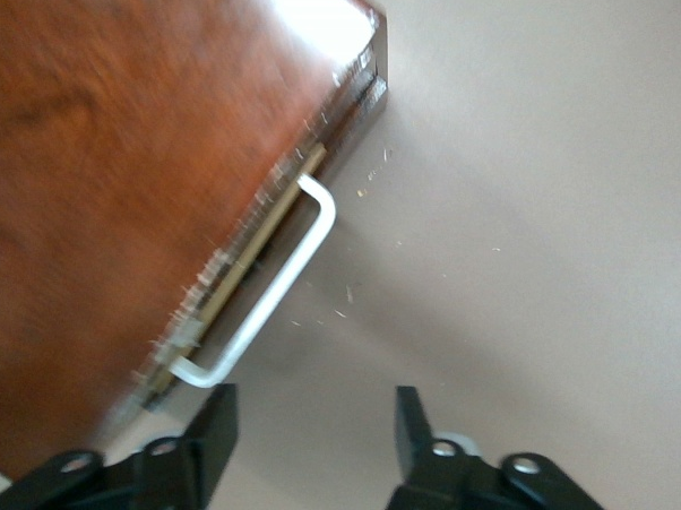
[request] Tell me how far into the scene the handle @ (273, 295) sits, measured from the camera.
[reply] Approximately 28.3 cm.
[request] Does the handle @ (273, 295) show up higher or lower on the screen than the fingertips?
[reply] In the photo, the handle @ (273, 295) appears higher than the fingertips.
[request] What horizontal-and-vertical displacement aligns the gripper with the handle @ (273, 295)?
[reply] The offset is 3.4 cm to the left and 1.8 cm up.
